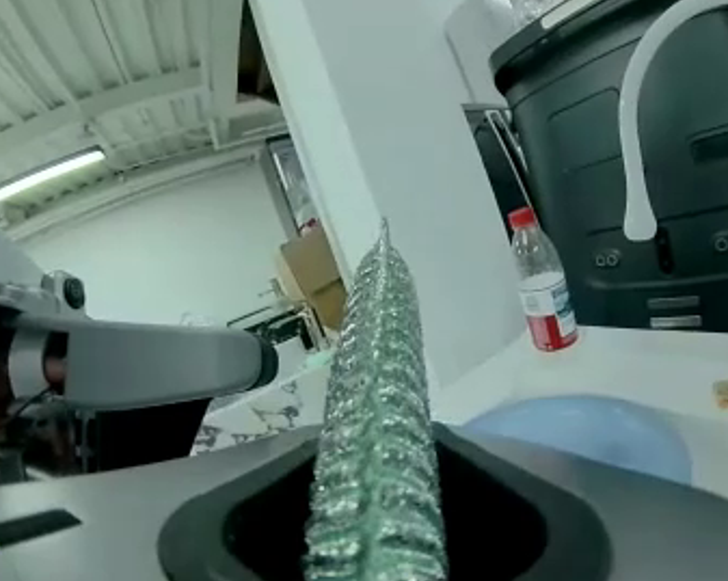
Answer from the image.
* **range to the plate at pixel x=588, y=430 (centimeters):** 29.5
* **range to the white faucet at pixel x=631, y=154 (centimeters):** 21.2
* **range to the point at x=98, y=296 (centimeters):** 332.4
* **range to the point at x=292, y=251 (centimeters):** 156.1
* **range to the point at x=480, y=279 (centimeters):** 54.1
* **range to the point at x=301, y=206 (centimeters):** 230.0
